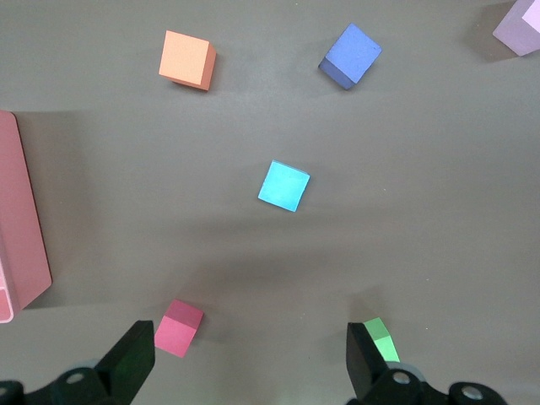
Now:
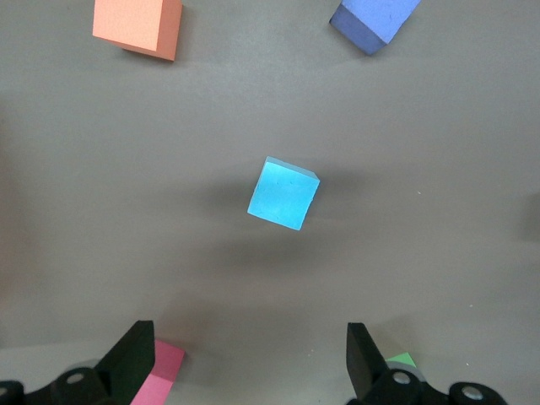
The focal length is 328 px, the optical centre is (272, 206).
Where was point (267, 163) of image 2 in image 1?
[273, 163]
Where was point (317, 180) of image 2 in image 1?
[308, 176]
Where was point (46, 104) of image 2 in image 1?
[115, 118]
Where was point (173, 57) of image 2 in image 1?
[208, 88]
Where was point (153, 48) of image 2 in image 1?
[198, 82]
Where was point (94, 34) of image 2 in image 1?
[160, 73]
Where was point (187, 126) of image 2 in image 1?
[215, 137]
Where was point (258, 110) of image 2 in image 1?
[267, 127]
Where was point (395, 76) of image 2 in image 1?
[365, 104]
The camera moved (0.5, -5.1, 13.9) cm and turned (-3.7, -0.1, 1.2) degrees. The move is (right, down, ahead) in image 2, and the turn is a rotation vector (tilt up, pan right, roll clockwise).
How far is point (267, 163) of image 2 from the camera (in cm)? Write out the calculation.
Same point in image 1: (273, 163)
Lens distortion: small
Without the rotation = (273, 163) rotated by (3.7, 0.1, -1.2) degrees = (272, 141)
Shift in y = 141 - 163 = -22 px
Pixels from centre = 141 - 206 = -65 px
Depth = (focal length * move down - pixels from centre * move ahead) / shift = (328 * (-5.1) - (-65) * 13.9) / (-22) = (-1672.8 - (-903.5)) / (-22) = -769.3 / (-22) = 35.0 cm
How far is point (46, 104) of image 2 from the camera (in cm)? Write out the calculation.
Same point in image 1: (115, 118)
Lens distortion: small
Without the rotation = (115, 118) rotated by (3.7, 0.1, -1.2) degrees = (111, 98)
Shift in x = 111 - 46 = 65 px
Pixels from centre = 111 - 272 = -161 px
Depth = (focal length * move right - pixels from centre * move ahead) / shift = (328 * 0.5 - (-161) * 13.9) / 65 = (164 - (-2237.9)) / 65 = 2401.9 / 65 = 37.0 cm
